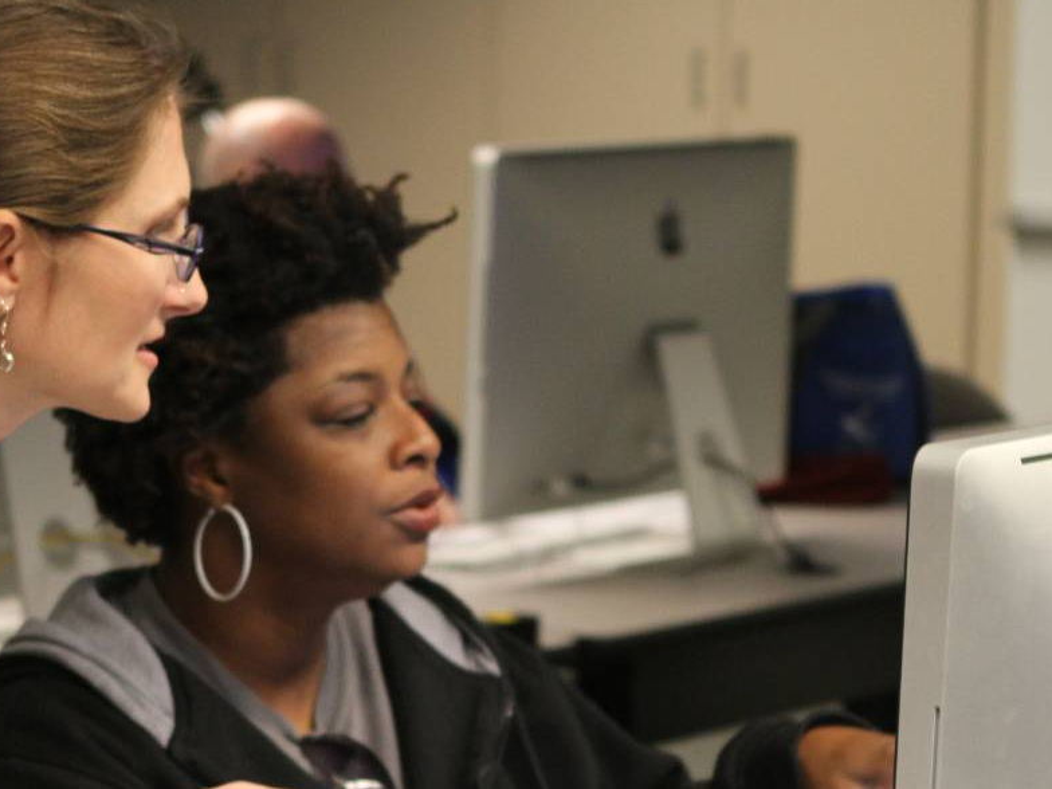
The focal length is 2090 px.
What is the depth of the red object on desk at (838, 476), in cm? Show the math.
Endpoints: (759, 487), (900, 487)
True size ≈ 19.6 cm
Size in the image = 900 − 759 = 141 px
Distance = focal length × true size / size in the image = 2090 × 19.6 / 141 = 290.5 cm
